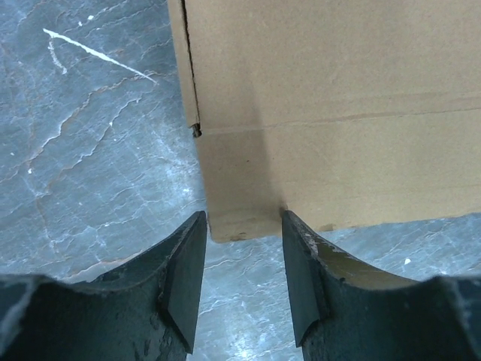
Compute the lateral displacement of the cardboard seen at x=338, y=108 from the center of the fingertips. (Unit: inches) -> 1.8 inches right
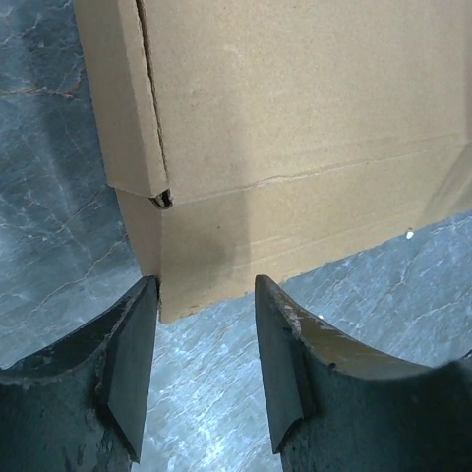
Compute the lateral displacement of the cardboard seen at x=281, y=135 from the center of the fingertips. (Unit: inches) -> 1.2 inches right
